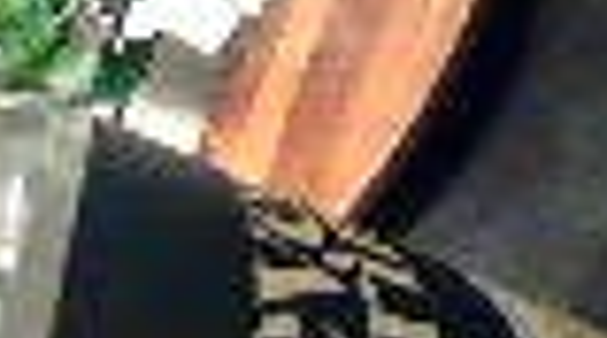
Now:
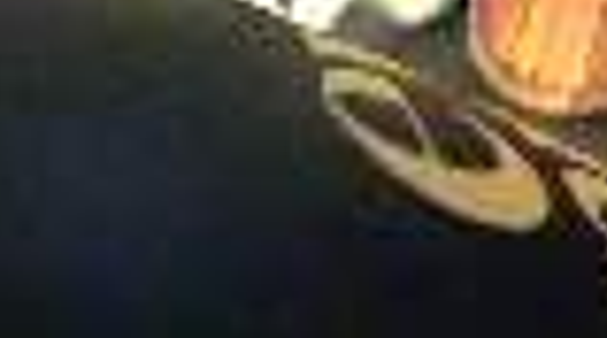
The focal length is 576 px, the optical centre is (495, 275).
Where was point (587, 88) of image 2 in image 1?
hidden
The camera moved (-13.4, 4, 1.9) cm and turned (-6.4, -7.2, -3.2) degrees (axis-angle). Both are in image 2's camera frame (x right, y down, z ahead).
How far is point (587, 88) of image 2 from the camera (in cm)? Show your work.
Same point in image 1: hidden, so can't triangulate
Depth: about 27.5 cm
